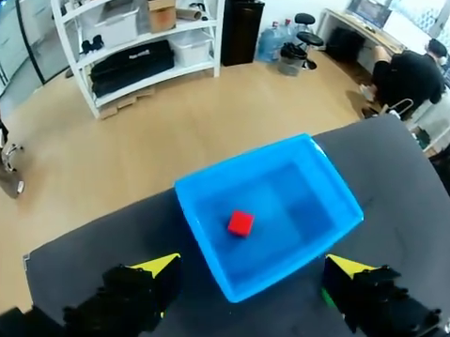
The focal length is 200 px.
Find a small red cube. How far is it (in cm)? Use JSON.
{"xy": [240, 225], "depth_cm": 26.9}
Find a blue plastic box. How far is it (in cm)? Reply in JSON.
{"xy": [286, 181], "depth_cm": 34.5}
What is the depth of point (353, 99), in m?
1.769
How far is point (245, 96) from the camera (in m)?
1.476
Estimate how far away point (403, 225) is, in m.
0.351
